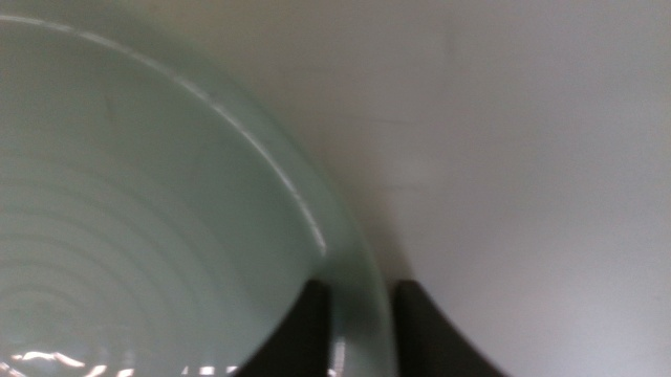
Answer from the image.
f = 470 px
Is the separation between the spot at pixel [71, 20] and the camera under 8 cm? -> no
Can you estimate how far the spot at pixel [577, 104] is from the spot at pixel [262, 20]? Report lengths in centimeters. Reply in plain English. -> A straight line from the spot at pixel [262, 20] to the spot at pixel [577, 104] would be 7 cm long.
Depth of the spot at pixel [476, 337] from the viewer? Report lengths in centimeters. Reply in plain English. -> From the viewpoint of this photo, the spot at pixel [476, 337] is 9 cm away.
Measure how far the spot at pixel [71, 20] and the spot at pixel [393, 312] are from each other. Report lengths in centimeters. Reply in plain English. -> The actual distance between the spot at pixel [71, 20] and the spot at pixel [393, 312] is close to 10 cm.
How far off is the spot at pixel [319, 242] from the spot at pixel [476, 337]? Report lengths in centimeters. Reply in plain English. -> The straight-line distance between the spot at pixel [476, 337] and the spot at pixel [319, 242] is 4 cm.
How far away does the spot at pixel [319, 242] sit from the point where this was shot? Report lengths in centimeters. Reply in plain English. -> The camera is separated from the spot at pixel [319, 242] by 12 cm.
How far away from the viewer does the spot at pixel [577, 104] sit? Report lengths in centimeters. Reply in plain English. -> The spot at pixel [577, 104] lies at roughly 10 cm from the camera.
